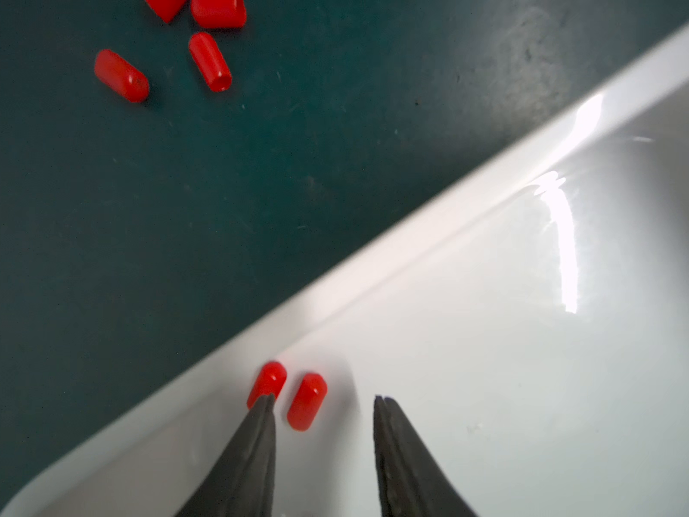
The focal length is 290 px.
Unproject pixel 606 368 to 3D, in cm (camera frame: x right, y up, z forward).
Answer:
(9.2, -3.6, 10.8)

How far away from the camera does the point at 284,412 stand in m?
0.114

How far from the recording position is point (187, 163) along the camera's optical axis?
10.8 centimetres

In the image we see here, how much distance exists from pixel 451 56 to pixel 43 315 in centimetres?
19.0

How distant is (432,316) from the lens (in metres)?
0.108

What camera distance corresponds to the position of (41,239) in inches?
4.47

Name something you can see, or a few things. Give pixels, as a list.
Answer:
- box (411, 223)

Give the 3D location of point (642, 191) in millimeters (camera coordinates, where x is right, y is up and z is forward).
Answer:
(100, 21, 103)

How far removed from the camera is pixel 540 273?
10.5 centimetres

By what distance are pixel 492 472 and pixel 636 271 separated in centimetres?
8.4

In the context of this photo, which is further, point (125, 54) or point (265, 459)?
point (125, 54)

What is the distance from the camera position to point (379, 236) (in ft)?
0.357

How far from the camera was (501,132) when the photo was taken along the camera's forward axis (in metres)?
0.104

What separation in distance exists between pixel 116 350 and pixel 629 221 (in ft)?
0.651

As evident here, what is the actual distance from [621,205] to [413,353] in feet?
0.275

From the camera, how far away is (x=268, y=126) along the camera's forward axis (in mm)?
106

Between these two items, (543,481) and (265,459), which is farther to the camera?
(543,481)
